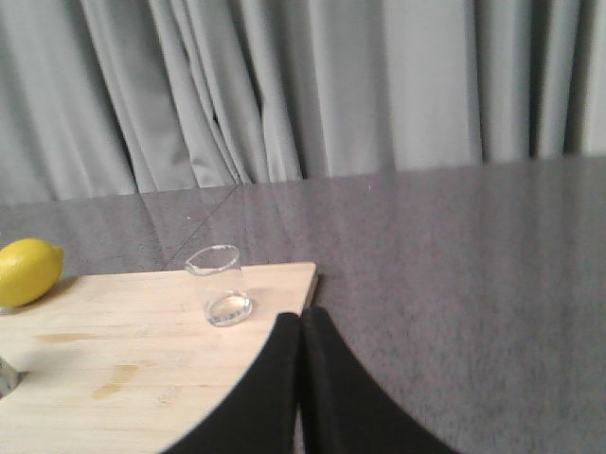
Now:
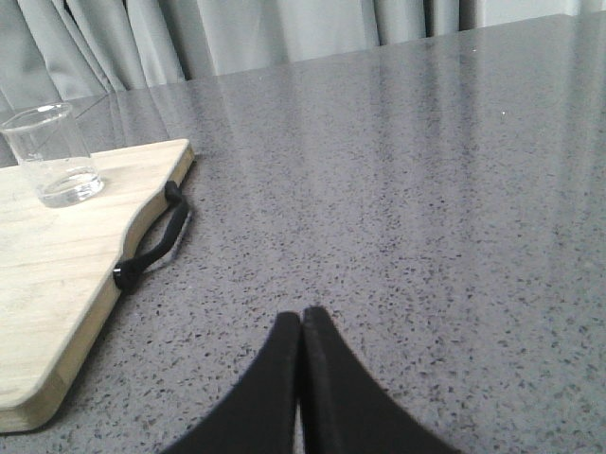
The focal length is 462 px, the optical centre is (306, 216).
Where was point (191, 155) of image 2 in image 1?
[317, 278]
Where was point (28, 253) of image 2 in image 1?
[205, 372]
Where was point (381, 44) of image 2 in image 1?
[484, 160]
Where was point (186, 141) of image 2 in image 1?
[313, 266]
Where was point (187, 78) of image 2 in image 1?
[304, 177]
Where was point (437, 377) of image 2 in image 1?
out of view
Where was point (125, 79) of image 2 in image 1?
[252, 173]
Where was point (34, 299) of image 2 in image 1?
hidden
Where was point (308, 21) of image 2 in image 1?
[415, 134]
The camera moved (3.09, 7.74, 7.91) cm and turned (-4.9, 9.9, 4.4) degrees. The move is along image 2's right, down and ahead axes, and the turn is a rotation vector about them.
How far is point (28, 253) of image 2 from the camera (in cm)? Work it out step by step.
Same point in image 1: (205, 372)
Lens distortion: small
Without the rotation = (205, 372) rotated by (4.9, -9.9, -4.4) degrees = (133, 346)
Disparity in x = 133 - 28 = 105 px
Pixels from centre = 133 - 306 = -173 px
Depth = (focal length * move right - pixels from centre * move ahead) / disparity = (462 * 3.09 - (-173) * 7.91) / 105 = (1427.58 - (-1368.43)) / 105 = 2796.01 / 105 = 26.6 cm
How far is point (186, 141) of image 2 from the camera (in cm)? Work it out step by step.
Same point in image 1: (313, 266)
Lens distortion: small
Without the rotation = (313, 266) rotated by (4.9, -9.9, -4.4) degrees = (235, 229)
Disparity in y = 229 - 141 = 88 px
Pixels from centre = 229 - 216 = 13 px
Depth = (focal length * move down - pixels from centre * move ahead) / disparity = (462 * 7.74 - 13 * 7.91) / 88 = (3575.88 - 102.83) / 88 = 3473.05 / 88 = 39.5 cm
